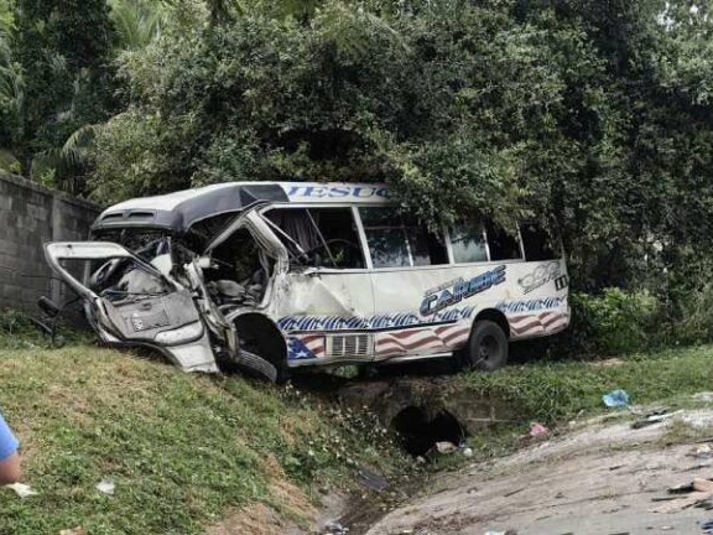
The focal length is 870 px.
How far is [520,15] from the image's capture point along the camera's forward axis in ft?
43.6

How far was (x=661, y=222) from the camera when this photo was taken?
1298cm

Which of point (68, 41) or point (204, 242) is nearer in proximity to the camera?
point (204, 242)

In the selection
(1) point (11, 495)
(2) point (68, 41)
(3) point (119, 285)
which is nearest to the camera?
(1) point (11, 495)

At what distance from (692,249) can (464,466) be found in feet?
21.0

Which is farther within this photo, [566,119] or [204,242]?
[566,119]

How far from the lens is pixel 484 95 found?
39.6ft

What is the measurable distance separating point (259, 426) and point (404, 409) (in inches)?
103

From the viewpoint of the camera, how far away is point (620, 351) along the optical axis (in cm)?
1317

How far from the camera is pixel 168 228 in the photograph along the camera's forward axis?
8.41 meters

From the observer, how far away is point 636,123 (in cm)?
1312

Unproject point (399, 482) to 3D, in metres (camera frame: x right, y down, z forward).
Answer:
(0.42, 2.12, 8.60)

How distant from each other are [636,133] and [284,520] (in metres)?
9.01

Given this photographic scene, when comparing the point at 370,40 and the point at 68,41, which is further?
the point at 68,41

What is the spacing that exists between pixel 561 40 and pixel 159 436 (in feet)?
29.1

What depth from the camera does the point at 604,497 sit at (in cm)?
578

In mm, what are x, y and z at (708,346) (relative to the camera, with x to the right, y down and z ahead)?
(5345, 1193, 13144)

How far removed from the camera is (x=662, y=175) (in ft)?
42.0

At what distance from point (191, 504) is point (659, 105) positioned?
398 inches

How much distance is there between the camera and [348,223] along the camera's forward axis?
9901mm

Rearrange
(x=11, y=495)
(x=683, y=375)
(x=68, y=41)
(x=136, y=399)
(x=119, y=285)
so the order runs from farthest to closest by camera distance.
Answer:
(x=68, y=41) → (x=683, y=375) → (x=119, y=285) → (x=136, y=399) → (x=11, y=495)

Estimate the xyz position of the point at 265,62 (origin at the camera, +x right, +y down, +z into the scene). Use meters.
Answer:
(-1.15, -2.60, 11.06)

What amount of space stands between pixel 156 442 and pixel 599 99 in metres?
8.72
